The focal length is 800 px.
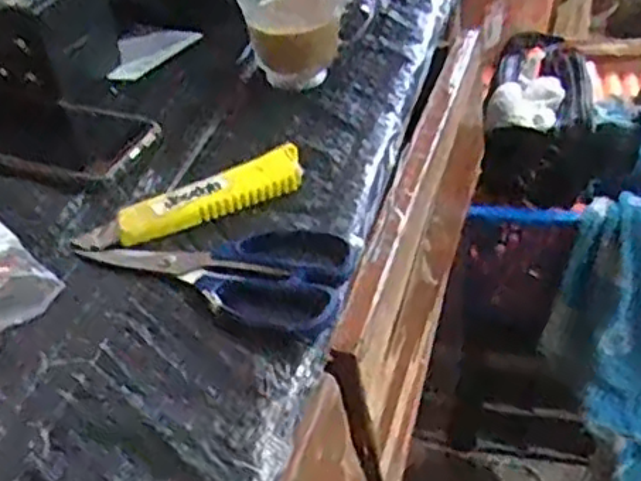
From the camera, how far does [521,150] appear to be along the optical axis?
96.3cm

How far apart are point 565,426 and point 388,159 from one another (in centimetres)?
76.6

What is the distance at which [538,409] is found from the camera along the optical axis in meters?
1.187

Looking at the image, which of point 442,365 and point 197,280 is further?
point 442,365

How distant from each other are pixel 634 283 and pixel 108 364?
686 mm

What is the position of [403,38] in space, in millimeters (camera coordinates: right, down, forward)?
(71, -172, 692)

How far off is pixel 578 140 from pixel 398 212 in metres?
0.497

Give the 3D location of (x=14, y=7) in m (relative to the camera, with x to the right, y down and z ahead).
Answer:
(-0.225, -0.172, 0.584)

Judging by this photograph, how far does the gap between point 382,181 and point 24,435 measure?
27.9 cm

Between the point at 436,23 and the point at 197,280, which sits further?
the point at 436,23

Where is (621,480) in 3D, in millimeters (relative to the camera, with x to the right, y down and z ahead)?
(365, 291, 982)

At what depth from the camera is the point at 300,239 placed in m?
0.480

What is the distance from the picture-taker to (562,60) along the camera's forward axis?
1094 millimetres

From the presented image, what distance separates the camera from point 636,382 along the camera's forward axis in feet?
3.289

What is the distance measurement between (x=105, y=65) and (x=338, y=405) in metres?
0.360

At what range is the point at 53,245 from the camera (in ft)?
1.605

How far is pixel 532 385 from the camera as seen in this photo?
116.6cm

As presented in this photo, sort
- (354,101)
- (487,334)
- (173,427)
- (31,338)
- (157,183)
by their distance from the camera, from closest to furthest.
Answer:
(173,427), (31,338), (157,183), (354,101), (487,334)

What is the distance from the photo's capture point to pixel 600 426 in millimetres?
1018

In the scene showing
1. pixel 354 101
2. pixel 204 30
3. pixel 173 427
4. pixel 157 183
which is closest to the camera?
pixel 173 427

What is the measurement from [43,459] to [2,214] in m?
0.197

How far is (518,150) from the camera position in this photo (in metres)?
0.961
